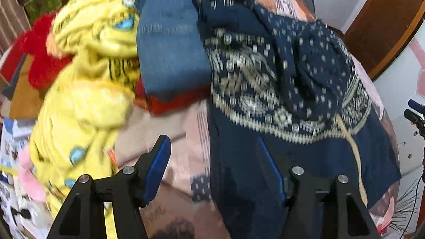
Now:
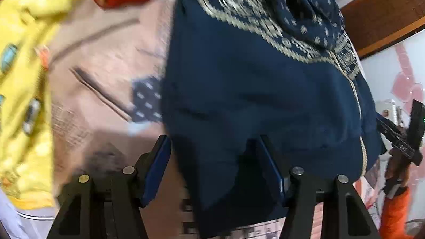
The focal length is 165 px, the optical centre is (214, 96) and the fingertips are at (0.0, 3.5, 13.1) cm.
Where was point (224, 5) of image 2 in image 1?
[245, 109]
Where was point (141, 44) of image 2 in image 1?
[191, 154]
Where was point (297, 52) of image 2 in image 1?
[304, 134]
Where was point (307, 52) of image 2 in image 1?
[313, 130]
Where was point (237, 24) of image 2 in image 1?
[256, 127]
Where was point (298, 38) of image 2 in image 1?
[305, 119]
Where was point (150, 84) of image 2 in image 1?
[202, 179]
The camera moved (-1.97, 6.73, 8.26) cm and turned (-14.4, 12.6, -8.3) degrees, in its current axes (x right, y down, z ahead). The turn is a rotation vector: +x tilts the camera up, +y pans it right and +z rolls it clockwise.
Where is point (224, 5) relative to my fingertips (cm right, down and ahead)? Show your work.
In image 1: (245, 109)
Lens distortion: too large to triangulate
Estimated depth ~ 17.1 cm
Right of the camera ~ 1.2 cm
Down from the camera ~ -10.6 cm
From the fingertips = (right, down, depth) - fingertips = (1.2, -10.6, 17.1) - (0.0, 3.5, 13.1) = (1.2, -14.1, 4.0) cm
Between the fingers? no
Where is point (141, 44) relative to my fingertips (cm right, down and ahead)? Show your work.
In image 1: (191, 154)
Lens distortion: too large to triangulate
Estimated depth ~ 14.3 cm
Right of the camera ~ -7.0 cm
Down from the camera ~ -5.0 cm
From the fingertips = (right, down, depth) - fingertips = (-7.0, -5.0, 14.3) - (0.0, 3.5, 13.1) = (-7.0, -8.5, 1.2) cm
Between the fingers? no
